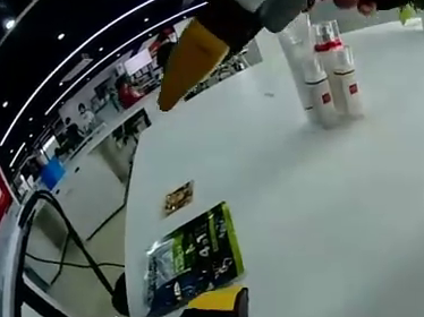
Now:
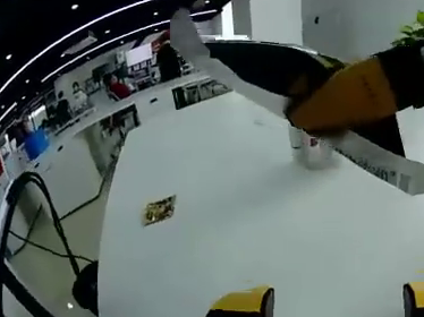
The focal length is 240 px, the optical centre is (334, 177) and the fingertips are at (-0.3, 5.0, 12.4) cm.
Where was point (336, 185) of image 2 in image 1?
[354, 140]
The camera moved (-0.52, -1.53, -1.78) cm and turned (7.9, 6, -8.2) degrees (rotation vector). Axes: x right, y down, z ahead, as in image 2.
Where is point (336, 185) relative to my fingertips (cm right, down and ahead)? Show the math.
In image 1: (354, 140)
Lens distortion: small
Without the rotation = (354, 140) rotated by (-7.9, -6, 8.2) degrees = (331, 175)
Shift in y = 175 − 185 = -10 px
Pixels from centre = 175 − 177 = -2 px
Depth = (focal length × move down − pixels from centre × move ahead) ÷ shift = (240 × (-1.53) − (-2) × (-1.78)) ÷ (-10) = (-367.2 − 3.56) ÷ (-10) = -370.76 ÷ (-10) = 37.1 cm
Right of the camera = (x − centre x) × depth ÷ focal length = (336 − 334) × 37.1 ÷ 240 = 0.3 cm
Down from the camera = (y − centre y) × depth ÷ focal length = (185 − 177) × 37.1 ÷ 240 = 1.2 cm
Offset = (right, down, depth) − fingertips = (0.3, 1.2, 37.1) − (-0.3, 5.0, 12.4) = (0.6, -3.8, 24.7) cm
Between the fingers? no
